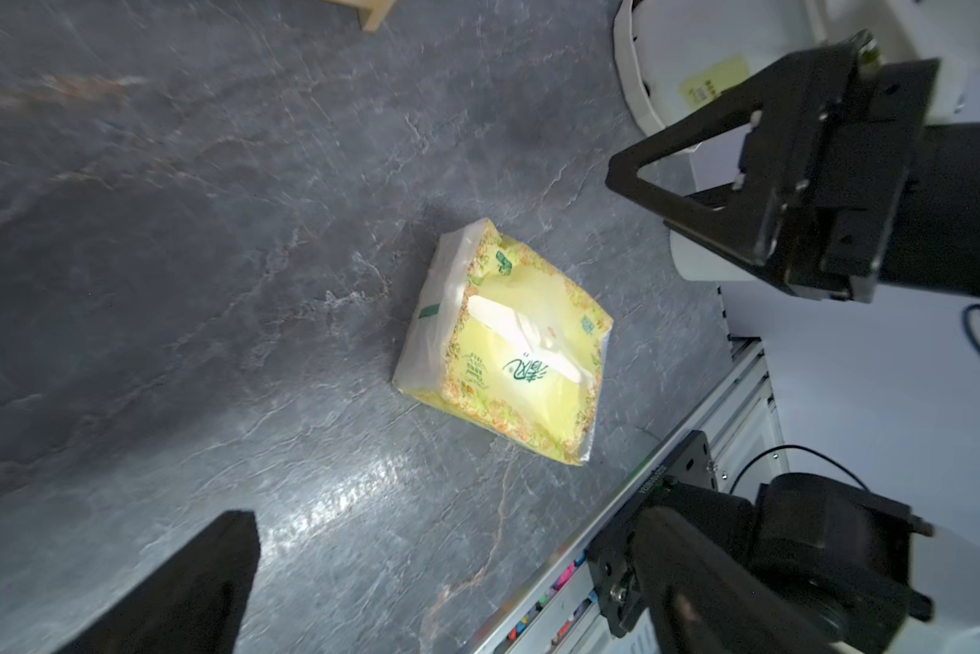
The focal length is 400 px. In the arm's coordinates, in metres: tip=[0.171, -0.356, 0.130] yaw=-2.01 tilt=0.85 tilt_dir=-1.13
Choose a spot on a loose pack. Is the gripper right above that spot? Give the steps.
Loose pack: pixel (506, 347)
Where the gripper would land: (293, 451)
Offset right in the image ≈ 0.094 m
Offset up in the image ≈ 0.045 m
Image right, in the arm's axes = (cos(yaw), sin(yaw)) = (cos(-2.01), sin(-2.01)) = (-0.425, -0.905)
Image up, in the arm's axes = (-sin(yaw), cos(yaw)) = (0.905, -0.425)
Move = offset right · image right + offset up · image up = 0.094 · (-0.425, -0.905) + 0.045 · (0.905, -0.425) = (0.001, -0.104) m
Goal = tip + move = (0.171, -0.356) + (0.001, -0.104) = (0.172, -0.460) m
Length of the move = √(0.001² + (-0.104)²) = 0.104 m
Lined up (within 0.02 m)? 0.104 ≥ 0.02, so no
